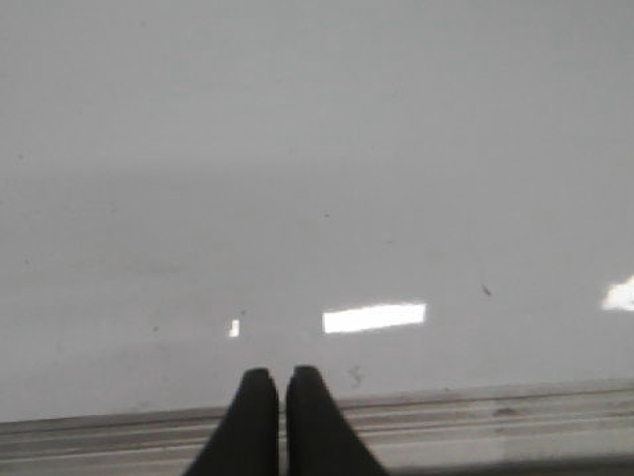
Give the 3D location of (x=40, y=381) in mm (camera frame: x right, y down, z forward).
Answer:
(-71, 37, 163)

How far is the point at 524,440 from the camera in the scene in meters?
0.168

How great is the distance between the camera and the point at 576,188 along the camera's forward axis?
17.5 centimetres

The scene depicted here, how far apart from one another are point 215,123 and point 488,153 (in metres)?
0.072

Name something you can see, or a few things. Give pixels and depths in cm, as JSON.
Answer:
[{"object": "rail", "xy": [540, 419], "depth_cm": 17.0}]

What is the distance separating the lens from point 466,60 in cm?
17.5

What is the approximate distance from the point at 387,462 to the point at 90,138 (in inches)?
4.42

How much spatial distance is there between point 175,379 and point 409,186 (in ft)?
0.259

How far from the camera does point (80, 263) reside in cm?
16.6

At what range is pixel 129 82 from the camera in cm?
16.9

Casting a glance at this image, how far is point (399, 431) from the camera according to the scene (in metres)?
0.167

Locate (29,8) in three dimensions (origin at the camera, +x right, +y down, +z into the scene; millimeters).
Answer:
(-75, -60, 168)

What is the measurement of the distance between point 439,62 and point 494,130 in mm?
23

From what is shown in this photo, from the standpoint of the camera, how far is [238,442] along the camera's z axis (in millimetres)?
86

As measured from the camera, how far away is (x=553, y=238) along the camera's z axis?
0.174 metres
